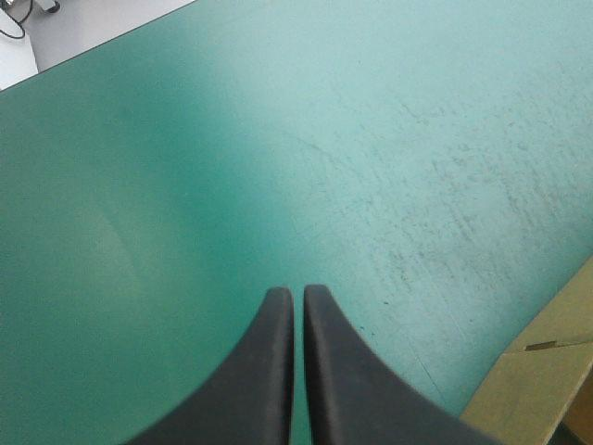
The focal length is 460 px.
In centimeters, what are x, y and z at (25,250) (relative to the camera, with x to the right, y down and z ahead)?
(-27.8, 5.3, 48.1)

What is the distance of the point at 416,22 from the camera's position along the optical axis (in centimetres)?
49.8

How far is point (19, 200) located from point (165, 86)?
201mm

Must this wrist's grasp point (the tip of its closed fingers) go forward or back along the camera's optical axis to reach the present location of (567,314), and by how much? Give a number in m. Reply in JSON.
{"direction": "forward", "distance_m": 0.206}

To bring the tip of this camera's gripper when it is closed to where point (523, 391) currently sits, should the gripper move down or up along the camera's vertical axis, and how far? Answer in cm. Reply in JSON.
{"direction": "down", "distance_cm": 8.8}

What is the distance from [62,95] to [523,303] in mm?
535

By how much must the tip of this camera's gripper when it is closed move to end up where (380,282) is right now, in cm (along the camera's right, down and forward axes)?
(7.6, 4.2, 28.6)

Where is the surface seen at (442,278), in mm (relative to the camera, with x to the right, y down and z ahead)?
(129, 68, 398)

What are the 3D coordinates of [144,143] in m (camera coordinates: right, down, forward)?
(-0.163, -0.062, 0.504)

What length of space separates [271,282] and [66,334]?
0.204m

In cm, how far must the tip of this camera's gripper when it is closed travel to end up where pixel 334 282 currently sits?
29.9

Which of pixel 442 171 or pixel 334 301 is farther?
pixel 442 171

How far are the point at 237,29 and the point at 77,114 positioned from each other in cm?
21.0

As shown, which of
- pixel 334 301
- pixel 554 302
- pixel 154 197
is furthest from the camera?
pixel 154 197

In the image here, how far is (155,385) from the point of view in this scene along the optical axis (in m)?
0.409

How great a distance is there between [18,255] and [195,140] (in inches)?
8.56

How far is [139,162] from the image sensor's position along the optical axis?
496mm

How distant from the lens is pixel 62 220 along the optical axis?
0.486 m

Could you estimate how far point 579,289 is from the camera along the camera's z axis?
1.137ft

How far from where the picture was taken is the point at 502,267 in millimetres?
392

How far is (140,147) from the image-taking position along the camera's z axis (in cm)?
50.3

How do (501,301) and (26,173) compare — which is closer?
(501,301)

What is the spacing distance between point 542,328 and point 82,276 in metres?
0.411

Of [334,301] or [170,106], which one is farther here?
[170,106]

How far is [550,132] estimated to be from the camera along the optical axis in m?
0.426

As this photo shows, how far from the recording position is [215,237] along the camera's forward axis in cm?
45.0

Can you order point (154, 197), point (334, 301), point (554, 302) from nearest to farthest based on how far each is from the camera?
point (334, 301) < point (554, 302) < point (154, 197)
